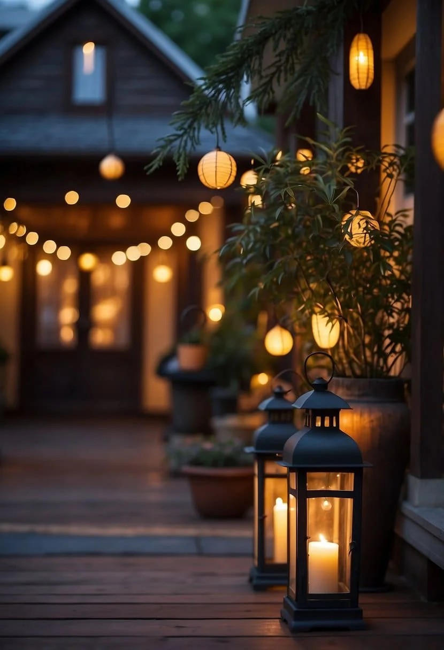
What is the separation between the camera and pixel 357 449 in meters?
3.51

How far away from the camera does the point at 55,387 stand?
43.5ft

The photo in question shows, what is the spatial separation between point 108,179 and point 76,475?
3.55 metres

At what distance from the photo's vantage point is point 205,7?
19953 millimetres

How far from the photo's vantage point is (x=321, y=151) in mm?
5328

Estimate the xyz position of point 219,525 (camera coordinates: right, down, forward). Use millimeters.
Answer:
(-16, 1300, 6133)

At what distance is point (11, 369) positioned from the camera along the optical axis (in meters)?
13.1

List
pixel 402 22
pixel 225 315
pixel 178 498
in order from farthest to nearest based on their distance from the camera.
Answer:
pixel 225 315, pixel 178 498, pixel 402 22

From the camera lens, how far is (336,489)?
11.8 feet

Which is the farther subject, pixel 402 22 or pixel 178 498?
pixel 178 498

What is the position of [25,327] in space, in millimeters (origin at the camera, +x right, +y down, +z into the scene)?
(-2733, 33, 13172)

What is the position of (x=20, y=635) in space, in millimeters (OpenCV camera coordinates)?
(-737, 1137, 3469)

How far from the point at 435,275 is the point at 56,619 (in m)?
2.13

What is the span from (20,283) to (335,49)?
9.13m

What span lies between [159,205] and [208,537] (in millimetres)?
5723

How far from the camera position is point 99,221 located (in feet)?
42.7

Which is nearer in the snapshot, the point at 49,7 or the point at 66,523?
the point at 66,523

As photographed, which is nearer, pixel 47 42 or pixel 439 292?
pixel 439 292

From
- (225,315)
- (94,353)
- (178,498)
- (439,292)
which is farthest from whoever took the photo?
(94,353)

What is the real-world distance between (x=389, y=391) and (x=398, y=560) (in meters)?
0.95

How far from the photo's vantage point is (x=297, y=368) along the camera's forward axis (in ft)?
22.8

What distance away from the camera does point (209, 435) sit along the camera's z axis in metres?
9.73

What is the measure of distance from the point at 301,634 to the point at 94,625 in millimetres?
791
